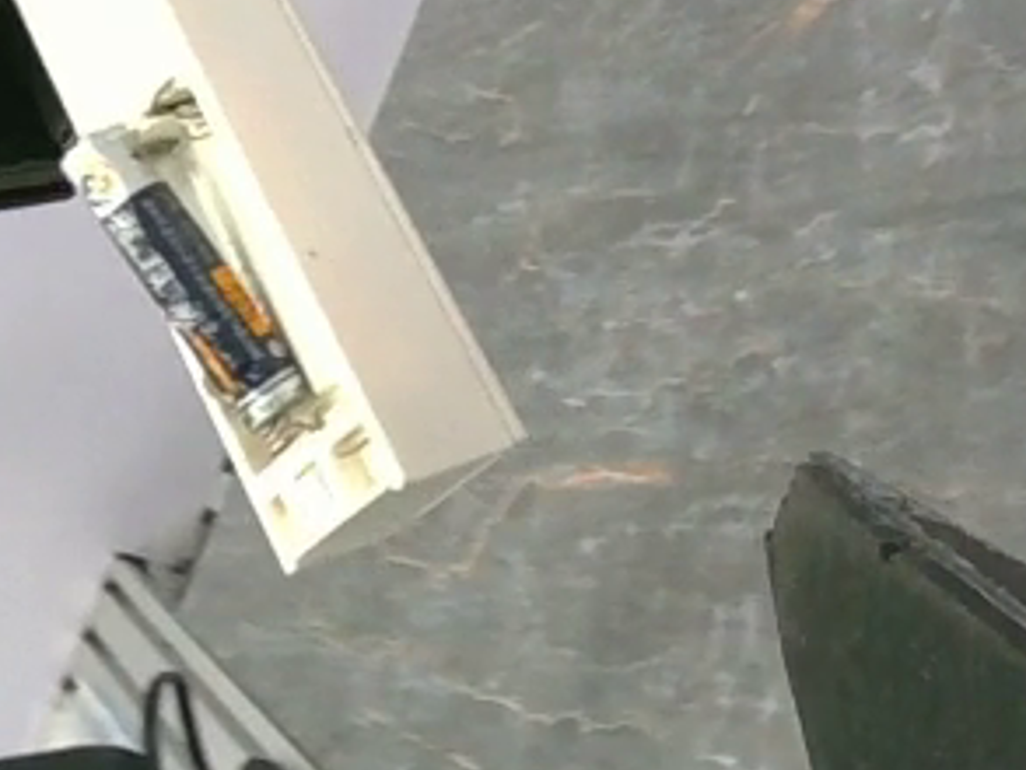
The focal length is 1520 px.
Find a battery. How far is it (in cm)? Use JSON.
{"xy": [208, 299], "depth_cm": 18.4}
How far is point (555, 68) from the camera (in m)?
0.634
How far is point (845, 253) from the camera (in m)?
0.470
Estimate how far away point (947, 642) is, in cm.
10.6
